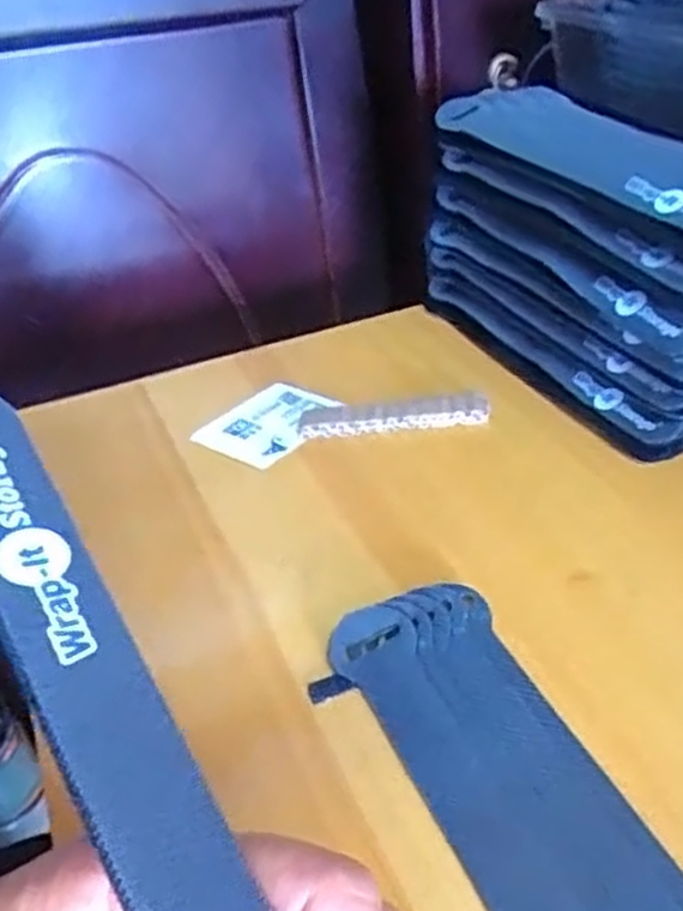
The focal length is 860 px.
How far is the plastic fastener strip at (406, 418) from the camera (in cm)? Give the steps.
Edges: (298, 423), (490, 407)
True size ≈ 8.8 cm
Size in the image = sqrt((490 - 298)^2 + (423 - 407)^2) = 193 px
Distance = focal length * true size / size in the image = 860 * 8.8 / 193 = 39.2 cm
